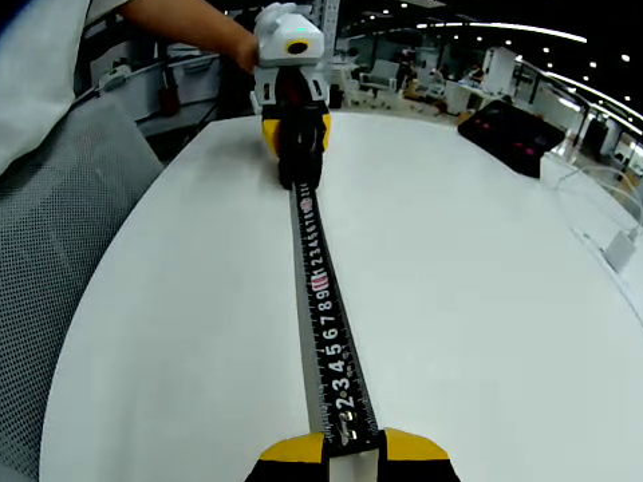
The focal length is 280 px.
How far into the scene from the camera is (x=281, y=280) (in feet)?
0.629

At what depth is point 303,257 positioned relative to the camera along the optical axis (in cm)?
20.7

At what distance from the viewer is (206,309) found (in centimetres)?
17.1

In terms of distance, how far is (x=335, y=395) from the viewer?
12.0 cm

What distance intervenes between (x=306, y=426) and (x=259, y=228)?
0.549ft

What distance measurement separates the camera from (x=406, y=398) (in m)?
0.127

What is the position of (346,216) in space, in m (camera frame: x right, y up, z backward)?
(0.022, 0.022, -0.255)

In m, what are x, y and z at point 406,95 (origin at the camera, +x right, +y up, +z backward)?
(1.413, 2.678, -4.476)

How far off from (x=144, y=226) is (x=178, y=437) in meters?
0.213

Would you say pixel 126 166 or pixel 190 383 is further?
pixel 126 166

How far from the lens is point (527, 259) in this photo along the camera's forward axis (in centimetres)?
21.9

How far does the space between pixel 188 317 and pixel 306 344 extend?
3.15 inches

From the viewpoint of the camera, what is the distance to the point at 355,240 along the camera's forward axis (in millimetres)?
226

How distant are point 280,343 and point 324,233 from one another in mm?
98

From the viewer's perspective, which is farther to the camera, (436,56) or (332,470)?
(436,56)

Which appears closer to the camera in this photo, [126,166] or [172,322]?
[172,322]

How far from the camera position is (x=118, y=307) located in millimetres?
169

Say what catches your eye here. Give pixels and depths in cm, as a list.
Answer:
- blade (327, 338): 14.8 cm
- case (294, 130): 27.9 cm
